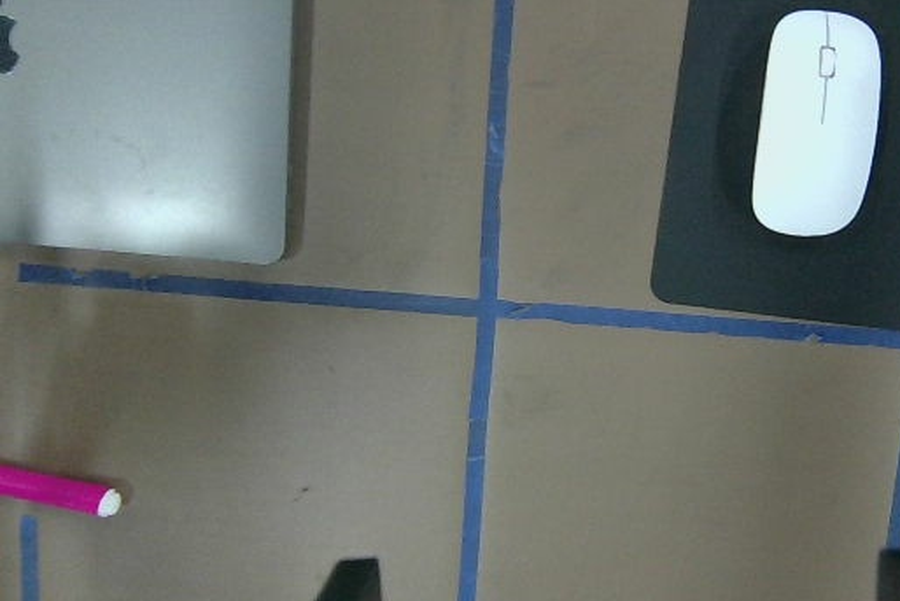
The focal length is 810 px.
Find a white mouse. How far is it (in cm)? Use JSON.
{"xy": [818, 120], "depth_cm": 40.1}
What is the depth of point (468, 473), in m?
0.450
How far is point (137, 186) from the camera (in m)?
0.419
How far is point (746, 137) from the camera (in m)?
0.426
